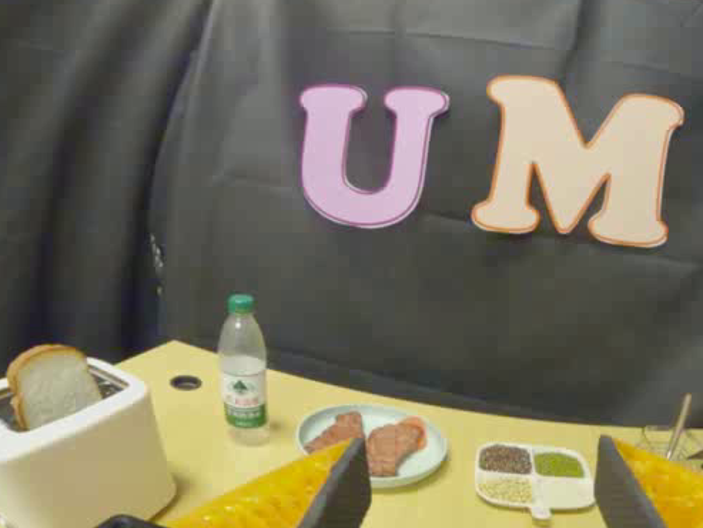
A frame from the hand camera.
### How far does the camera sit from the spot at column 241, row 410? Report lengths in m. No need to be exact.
Approx. 0.59 metres.

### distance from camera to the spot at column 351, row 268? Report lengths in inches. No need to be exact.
Approx. 37 inches.

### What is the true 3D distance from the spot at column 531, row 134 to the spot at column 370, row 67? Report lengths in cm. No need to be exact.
Approx. 37 centimetres.

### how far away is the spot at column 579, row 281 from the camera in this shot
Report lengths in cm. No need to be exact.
Approx. 79 centimetres.

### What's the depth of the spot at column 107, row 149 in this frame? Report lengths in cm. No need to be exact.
Approx. 91 centimetres.

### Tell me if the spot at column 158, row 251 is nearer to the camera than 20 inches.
No.

